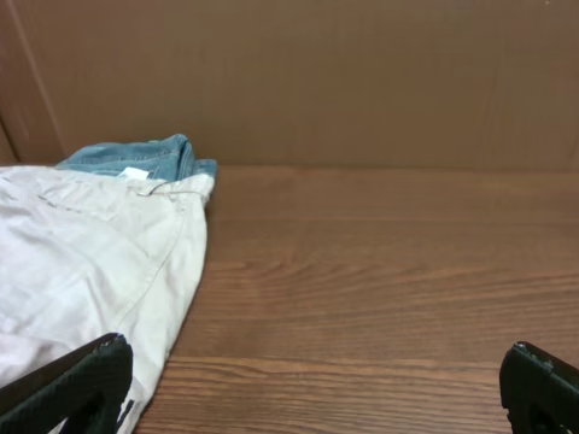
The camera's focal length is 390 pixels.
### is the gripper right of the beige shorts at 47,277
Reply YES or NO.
YES

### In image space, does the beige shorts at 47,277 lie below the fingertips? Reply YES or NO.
NO

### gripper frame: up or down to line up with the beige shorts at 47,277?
down

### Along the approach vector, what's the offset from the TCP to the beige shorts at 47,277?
8.0 inches

